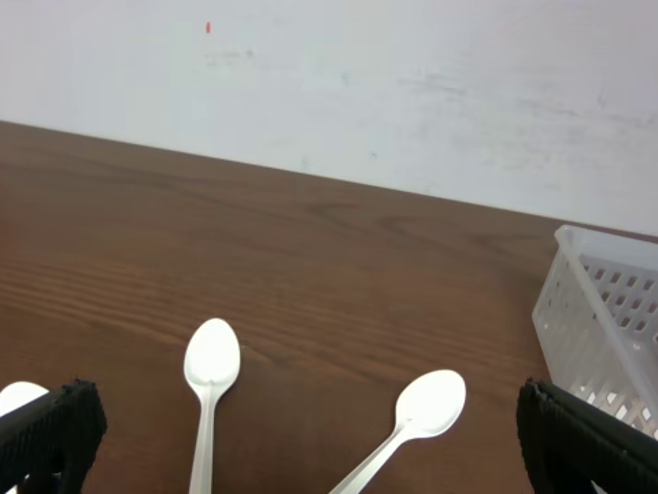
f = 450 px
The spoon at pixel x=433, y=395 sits 23.7 centimeters from the gripper's fingertips.
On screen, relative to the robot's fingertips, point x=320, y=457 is lower.
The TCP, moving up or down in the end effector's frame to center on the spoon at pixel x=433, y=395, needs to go 15.2 centimeters down.
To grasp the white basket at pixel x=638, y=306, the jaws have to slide right.
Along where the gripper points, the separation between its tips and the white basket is 25.2 centimeters.
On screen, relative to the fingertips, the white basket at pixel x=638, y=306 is higher.
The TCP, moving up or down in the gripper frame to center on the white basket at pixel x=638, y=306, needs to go 14.3 centimeters down.
